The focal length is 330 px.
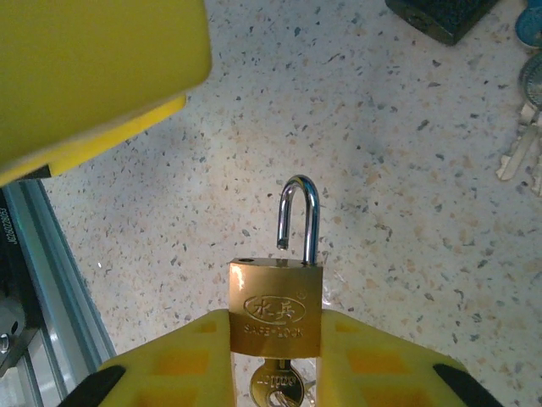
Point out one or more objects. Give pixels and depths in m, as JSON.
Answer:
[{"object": "shackle", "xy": [298, 216], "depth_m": 0.135}, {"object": "brass padlock", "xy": [275, 309], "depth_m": 0.086}, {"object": "key", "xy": [279, 386], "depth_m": 0.088}]

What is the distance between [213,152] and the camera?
6.50 inches

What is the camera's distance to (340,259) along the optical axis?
123 millimetres

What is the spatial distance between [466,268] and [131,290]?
164 mm

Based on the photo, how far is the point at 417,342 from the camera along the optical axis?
0.346 feet

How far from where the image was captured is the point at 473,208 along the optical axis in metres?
0.10

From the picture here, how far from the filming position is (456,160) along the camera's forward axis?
0.349 ft

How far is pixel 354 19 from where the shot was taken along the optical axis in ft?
0.44

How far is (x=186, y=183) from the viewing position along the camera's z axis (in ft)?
0.56

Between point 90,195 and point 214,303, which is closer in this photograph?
point 214,303

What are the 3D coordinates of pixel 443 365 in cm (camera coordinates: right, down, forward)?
(3.2, 3.0, 6.2)

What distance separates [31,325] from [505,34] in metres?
0.31

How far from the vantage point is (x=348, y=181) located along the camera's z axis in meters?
0.12

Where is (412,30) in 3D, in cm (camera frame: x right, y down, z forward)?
(5.1, -6.4, 12.0)

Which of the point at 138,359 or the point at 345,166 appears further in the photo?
the point at 345,166

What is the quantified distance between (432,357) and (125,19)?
7.6 centimetres

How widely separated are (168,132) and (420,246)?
0.14m

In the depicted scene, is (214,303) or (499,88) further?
(214,303)
